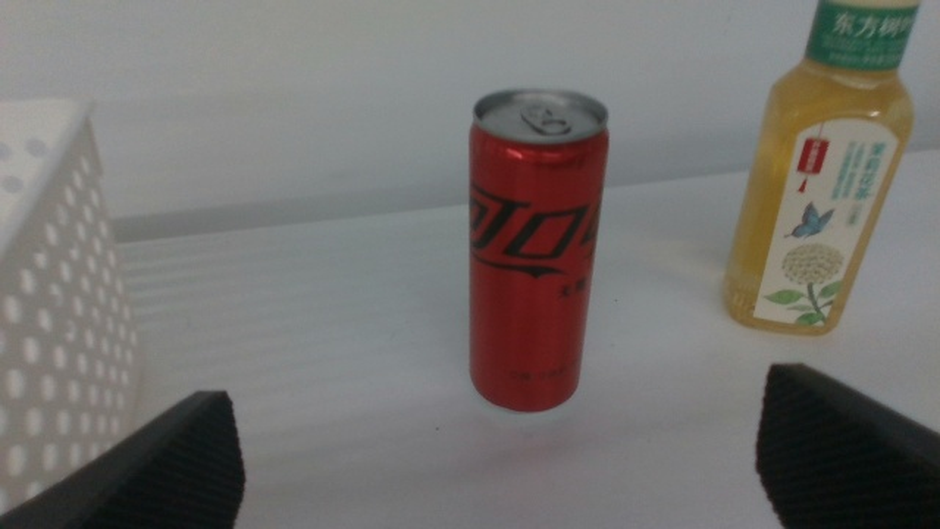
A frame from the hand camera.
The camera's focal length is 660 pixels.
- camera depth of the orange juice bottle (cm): 31.8
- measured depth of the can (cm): 27.0
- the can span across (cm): 5.3
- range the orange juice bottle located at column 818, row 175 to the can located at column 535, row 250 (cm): 15.2
